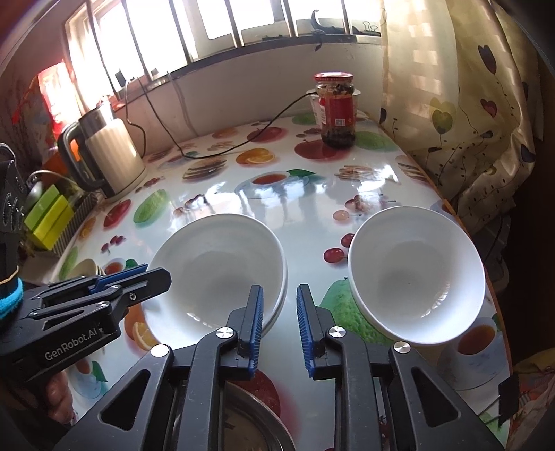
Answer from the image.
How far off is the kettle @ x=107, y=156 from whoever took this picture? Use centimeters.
It's 34.3 centimeters away.
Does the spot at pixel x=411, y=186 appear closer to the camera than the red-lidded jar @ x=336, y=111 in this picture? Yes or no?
yes
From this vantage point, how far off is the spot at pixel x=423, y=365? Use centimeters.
Estimated at 5.1 centimeters.
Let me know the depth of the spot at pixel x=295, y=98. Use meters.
Approximately 0.476 meters.
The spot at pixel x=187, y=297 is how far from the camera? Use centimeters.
Approximately 15.8 centimeters.
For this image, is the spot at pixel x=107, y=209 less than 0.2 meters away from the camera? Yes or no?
no
